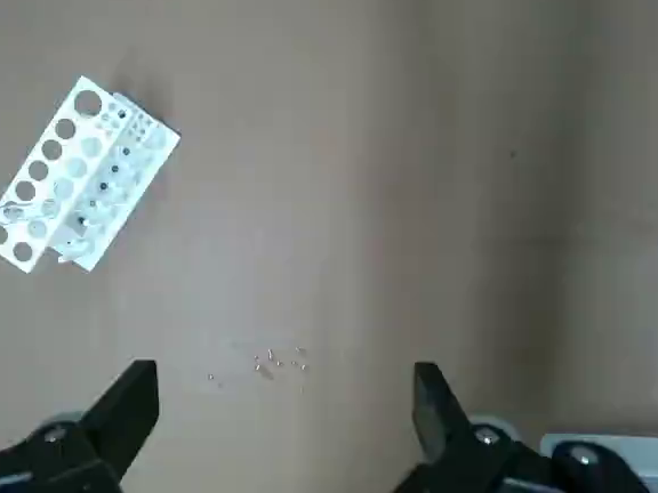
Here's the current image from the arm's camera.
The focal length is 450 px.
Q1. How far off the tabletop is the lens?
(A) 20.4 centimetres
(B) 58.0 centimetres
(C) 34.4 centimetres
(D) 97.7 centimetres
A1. B

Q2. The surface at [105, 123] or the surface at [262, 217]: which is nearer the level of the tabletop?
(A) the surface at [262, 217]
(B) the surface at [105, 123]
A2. A

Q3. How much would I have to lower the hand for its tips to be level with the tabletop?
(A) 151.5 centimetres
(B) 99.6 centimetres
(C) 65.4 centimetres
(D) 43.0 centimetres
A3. D

